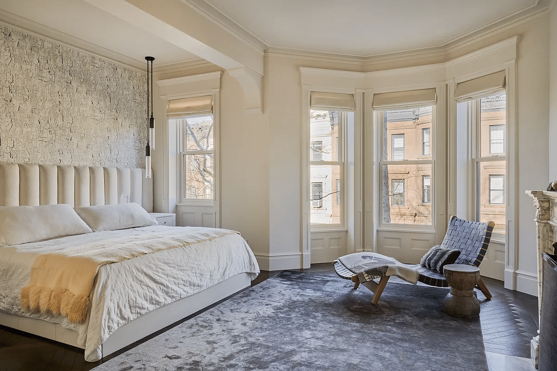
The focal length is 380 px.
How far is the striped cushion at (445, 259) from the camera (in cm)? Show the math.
Edge pixels: (455, 249), (440, 273)
Actual size ≈ 28.0 cm
Apparent size = √((455 − 440)² + (273 − 249)²) = 28 px
Depth = focal length × actual size / apparent size = 380 × 28.0 / 28 = 380.0 cm
